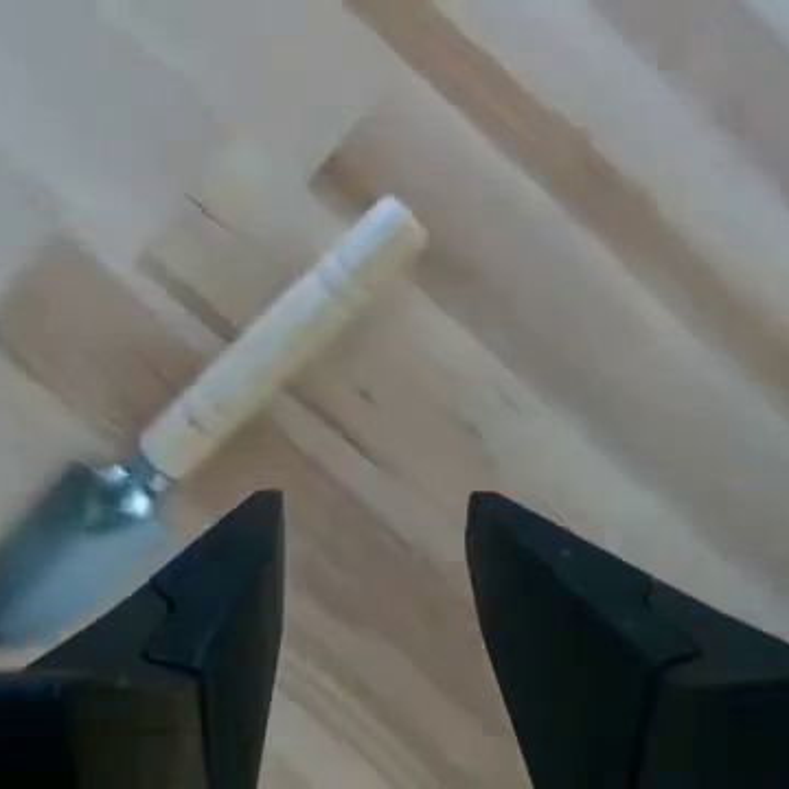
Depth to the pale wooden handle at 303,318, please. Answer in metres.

0.201

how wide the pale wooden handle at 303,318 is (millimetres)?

18

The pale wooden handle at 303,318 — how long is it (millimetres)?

101

